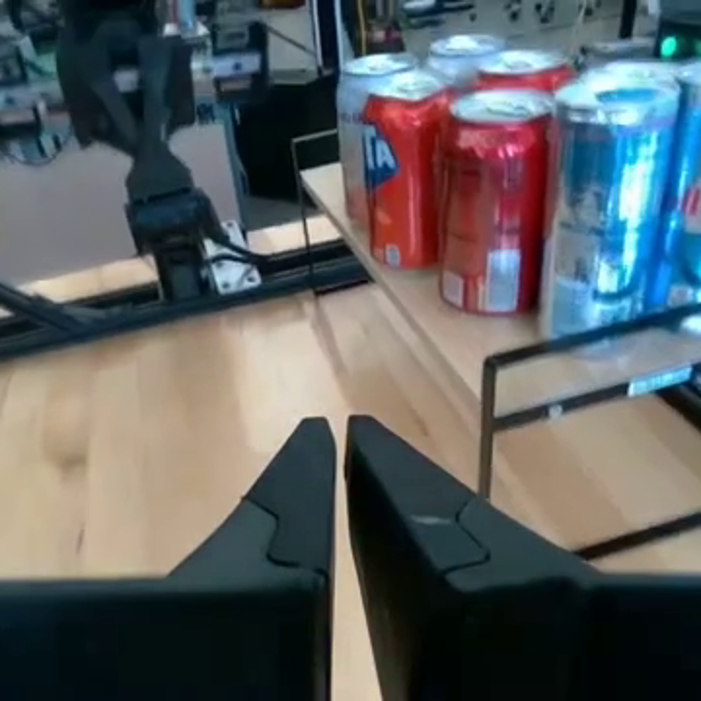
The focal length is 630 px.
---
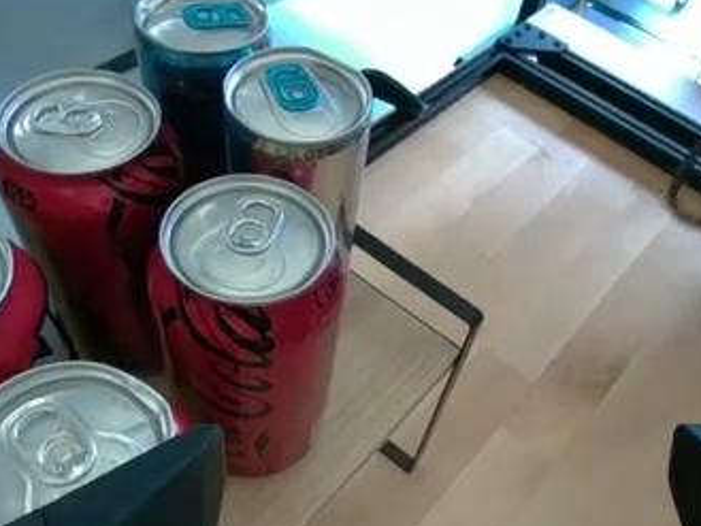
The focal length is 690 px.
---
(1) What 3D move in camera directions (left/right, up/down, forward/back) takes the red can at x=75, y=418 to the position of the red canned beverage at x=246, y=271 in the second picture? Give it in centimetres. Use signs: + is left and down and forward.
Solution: (-3.8, -4.1, 3.4)
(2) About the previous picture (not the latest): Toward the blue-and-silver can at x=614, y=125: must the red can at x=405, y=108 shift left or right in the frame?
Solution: right
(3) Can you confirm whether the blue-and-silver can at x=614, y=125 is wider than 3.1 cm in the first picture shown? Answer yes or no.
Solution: Yes
